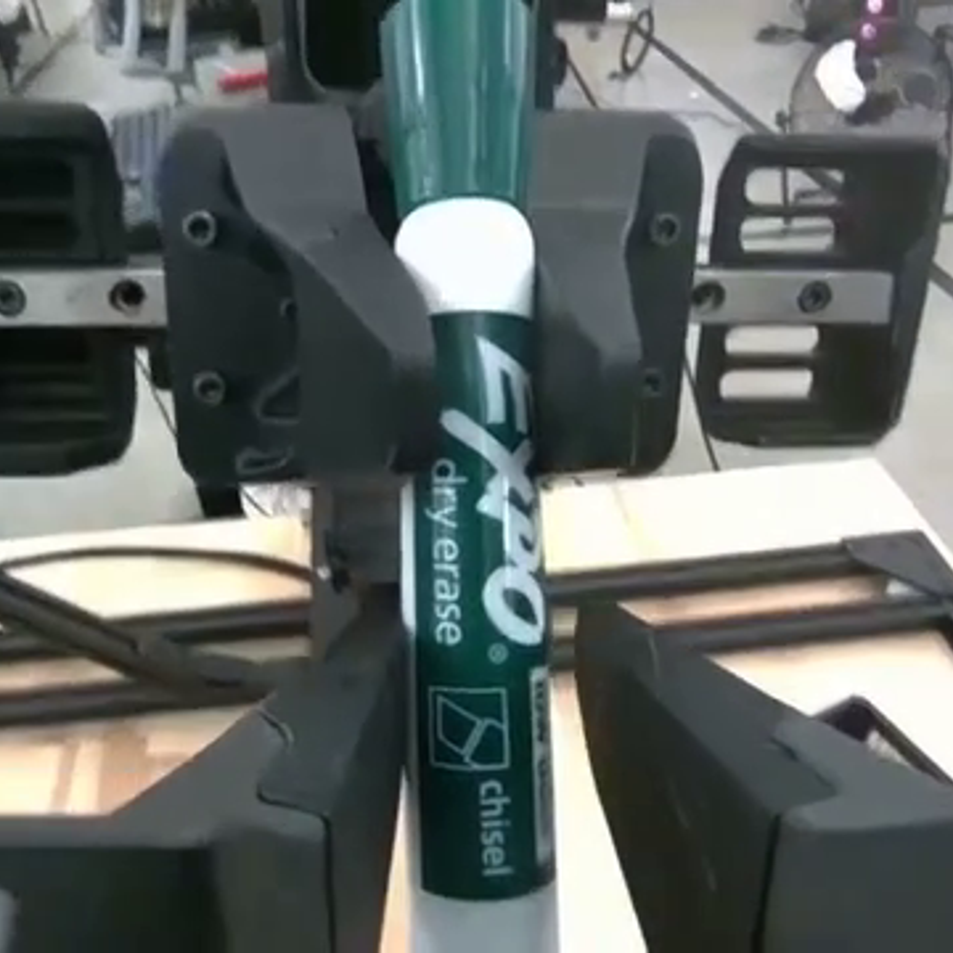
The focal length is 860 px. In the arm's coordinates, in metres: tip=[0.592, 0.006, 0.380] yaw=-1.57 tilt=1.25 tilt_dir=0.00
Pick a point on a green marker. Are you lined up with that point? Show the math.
Green marker: at (469, 530)
Spot straight below the gripper: (490, 626)
Error right in the image ≈ -0.004 m
Error up in the image ≈ -0.003 m
Image right, in the arm's axes = (cos(yaw), sin(yaw)) = (cos(-1.57), sin(-1.57)) = (0.001, -1.000)
Image up, in the arm's axes = (-sin(yaw), cos(yaw)) = (1.000, 0.001)
Move = error right × image right + error up × image up = -0.004 × (0.001, -1.000) + (-0.003) × (1.000, 0.001) = (-0.003, 0.004) m
Target = tip + move = (0.592, 0.006) + (-0.003, 0.004) = (0.589, 0.010) m
Distance to move = √((-0.003)² + 0.004²) = 0.005 m
Lined up (within 0.02 m)? 0.005 < 0.02, so yes
